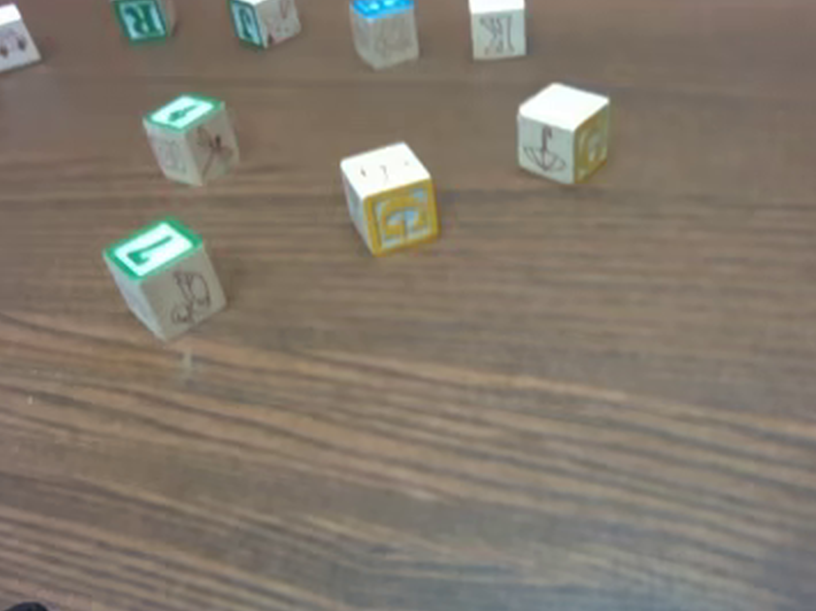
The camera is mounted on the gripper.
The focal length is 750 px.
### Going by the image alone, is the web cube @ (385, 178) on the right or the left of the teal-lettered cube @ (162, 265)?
right

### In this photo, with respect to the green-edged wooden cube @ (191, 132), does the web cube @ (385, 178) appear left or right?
right

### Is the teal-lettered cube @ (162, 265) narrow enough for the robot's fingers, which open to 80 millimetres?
yes

